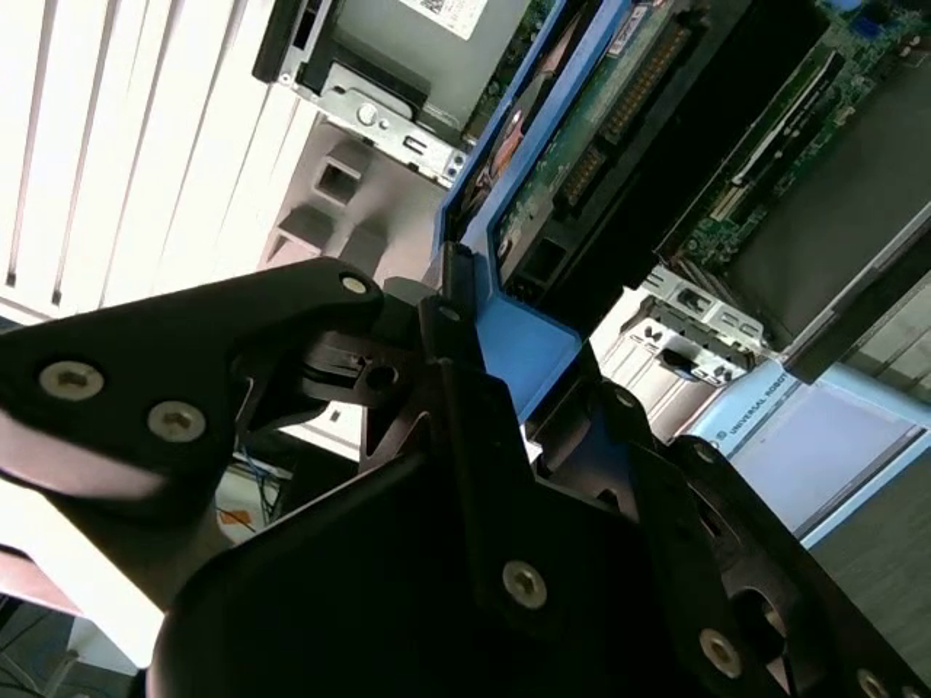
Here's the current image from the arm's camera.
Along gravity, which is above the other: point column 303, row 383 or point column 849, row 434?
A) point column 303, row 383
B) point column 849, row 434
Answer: A)
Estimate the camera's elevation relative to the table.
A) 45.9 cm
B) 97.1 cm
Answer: A)
